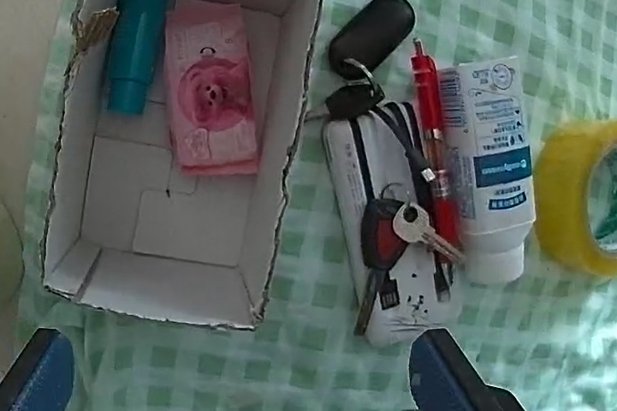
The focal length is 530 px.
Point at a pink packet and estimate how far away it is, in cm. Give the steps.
Location: (212, 86)
Endpoints: (201, 1), (218, 175)
Apparent size = sqrt((218 - 201)^2 + (175 - 1)^2) = 175 px
Physical size: about 9.6 cm
Depth = focal length * physical size / apparent size = 530 * 9.6 / 175 = 29.1 cm
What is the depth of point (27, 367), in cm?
9.6
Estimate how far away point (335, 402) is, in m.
0.328
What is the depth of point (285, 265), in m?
0.310
